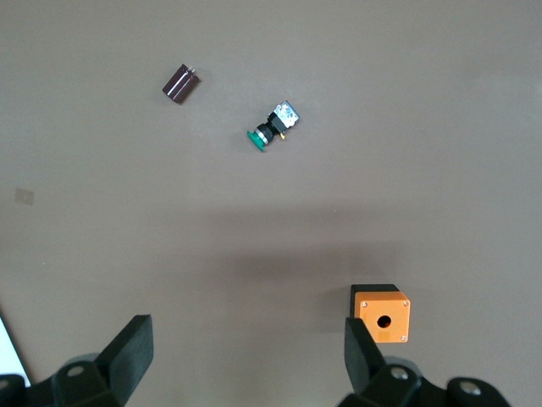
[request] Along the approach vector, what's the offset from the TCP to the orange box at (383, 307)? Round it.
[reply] 0.32 metres.
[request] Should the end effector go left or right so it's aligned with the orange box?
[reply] Right.
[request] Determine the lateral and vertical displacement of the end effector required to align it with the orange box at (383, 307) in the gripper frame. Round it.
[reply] Right by 0.18 metres, down by 0.14 metres.
